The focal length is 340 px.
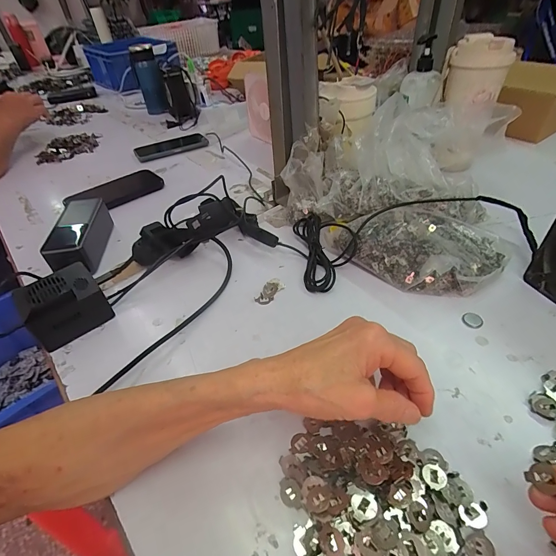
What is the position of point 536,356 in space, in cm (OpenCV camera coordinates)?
(24.8, 7.5, 32.3)

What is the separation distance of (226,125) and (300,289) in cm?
61.3

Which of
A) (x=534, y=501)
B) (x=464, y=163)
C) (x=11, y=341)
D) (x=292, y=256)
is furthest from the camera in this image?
(x=11, y=341)

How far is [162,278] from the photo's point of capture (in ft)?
1.44

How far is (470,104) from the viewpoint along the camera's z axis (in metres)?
0.52

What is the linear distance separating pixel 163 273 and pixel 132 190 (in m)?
0.29

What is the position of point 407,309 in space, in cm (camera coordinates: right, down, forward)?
(14.3, 3.5, 37.4)

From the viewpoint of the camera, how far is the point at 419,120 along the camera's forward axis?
457 mm

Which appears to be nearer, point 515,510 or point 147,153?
point 515,510

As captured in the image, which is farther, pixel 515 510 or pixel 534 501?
pixel 515 510

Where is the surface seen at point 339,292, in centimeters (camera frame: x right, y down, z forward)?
(7.2, 1.7, 39.8)

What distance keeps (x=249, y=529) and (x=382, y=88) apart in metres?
0.76

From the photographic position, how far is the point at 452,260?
0.36 metres

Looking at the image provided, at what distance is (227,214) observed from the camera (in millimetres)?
490

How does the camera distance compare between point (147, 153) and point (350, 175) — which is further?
point (147, 153)

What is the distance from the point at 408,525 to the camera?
8.45 inches

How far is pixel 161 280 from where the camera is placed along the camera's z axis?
437mm

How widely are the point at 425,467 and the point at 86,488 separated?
24.5 centimetres

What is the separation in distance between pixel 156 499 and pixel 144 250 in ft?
0.99

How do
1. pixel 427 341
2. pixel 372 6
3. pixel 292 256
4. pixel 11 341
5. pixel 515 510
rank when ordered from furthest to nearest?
pixel 372 6 > pixel 11 341 > pixel 292 256 > pixel 427 341 > pixel 515 510

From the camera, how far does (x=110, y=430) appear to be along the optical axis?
23.7cm

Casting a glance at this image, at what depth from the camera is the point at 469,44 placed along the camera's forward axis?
1.671ft

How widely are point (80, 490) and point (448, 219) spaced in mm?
447
